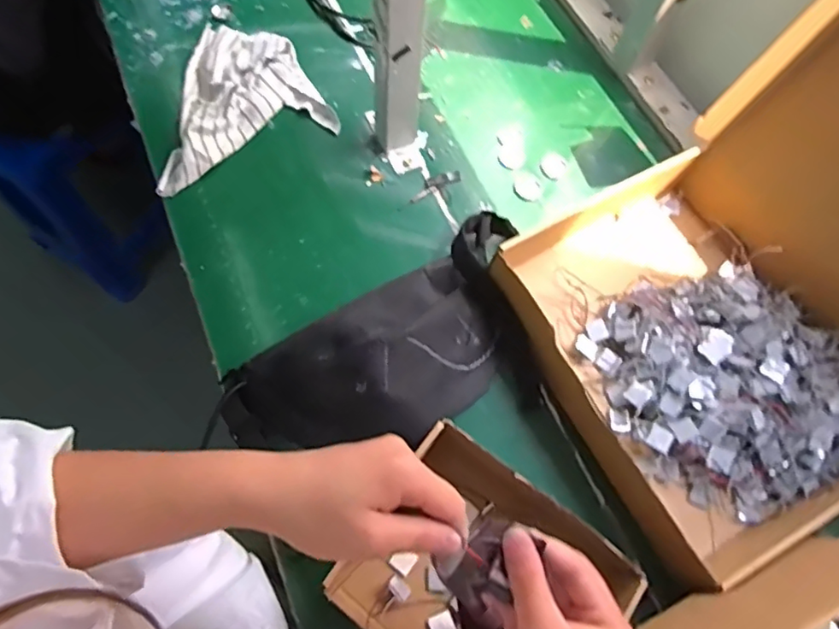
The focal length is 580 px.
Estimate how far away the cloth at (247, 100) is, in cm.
73.5
